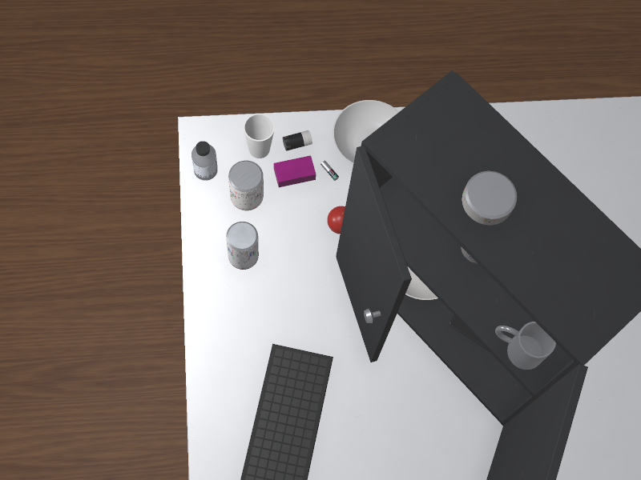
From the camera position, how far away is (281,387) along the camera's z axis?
202.0cm

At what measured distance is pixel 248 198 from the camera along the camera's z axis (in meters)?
2.107

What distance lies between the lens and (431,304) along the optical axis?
2104mm

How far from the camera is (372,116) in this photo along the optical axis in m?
2.259

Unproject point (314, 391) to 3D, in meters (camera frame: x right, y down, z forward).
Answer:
(-0.012, 0.312, 2.020)

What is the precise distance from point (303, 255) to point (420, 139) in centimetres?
56.6

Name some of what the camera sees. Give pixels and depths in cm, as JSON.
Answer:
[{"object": "bottle", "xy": [204, 161], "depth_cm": 211.8}, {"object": "cup", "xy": [259, 131], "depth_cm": 220.4}]

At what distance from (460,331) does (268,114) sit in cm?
66.5

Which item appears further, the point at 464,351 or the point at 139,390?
the point at 139,390

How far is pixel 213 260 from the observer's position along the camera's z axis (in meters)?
2.130

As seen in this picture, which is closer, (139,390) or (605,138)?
(605,138)

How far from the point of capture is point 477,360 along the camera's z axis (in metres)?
2.065

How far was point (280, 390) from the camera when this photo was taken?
201.8 cm

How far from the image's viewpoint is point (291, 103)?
3.248 meters

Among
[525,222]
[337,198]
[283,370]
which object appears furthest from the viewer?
[337,198]

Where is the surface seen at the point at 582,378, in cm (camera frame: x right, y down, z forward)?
(40.6, 21.5, 152.2)

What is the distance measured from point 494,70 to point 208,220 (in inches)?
60.46

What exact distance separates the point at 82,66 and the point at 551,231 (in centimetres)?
209.9
